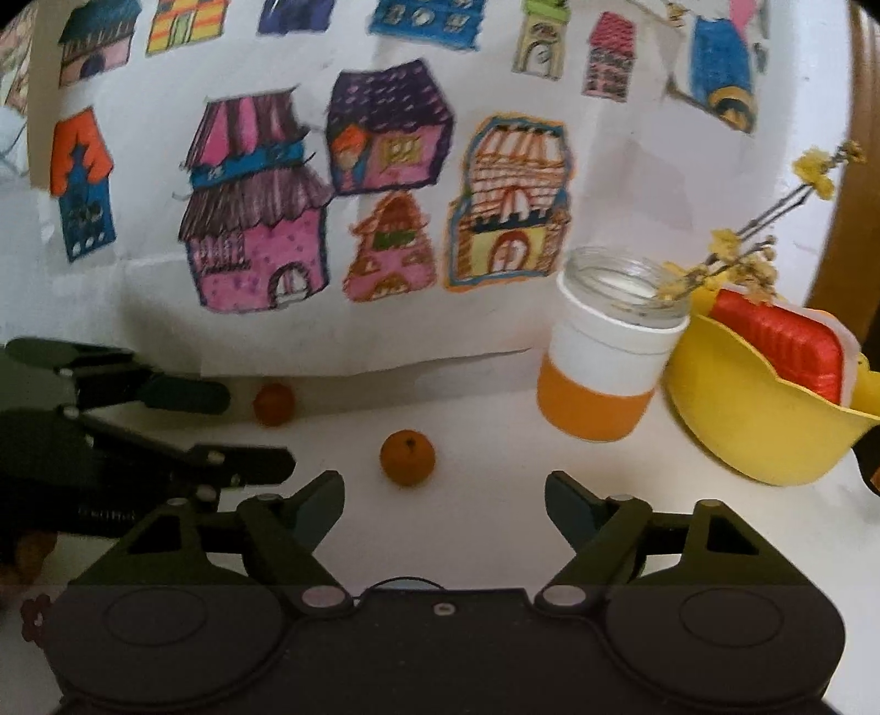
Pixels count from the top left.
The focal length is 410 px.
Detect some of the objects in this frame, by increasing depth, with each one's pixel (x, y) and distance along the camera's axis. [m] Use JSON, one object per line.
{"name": "paper with house drawings", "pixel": [242, 187], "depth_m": 0.158}
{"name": "yellow flower branch", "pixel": [730, 259], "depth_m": 0.179}
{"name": "yellow plastic bowl", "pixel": [769, 428], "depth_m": 0.187}
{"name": "small orange fruit", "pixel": [407, 457], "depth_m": 0.206}
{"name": "white and orange jar", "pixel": [612, 343], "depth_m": 0.208}
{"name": "small orange fruit", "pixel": [274, 405], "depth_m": 0.226}

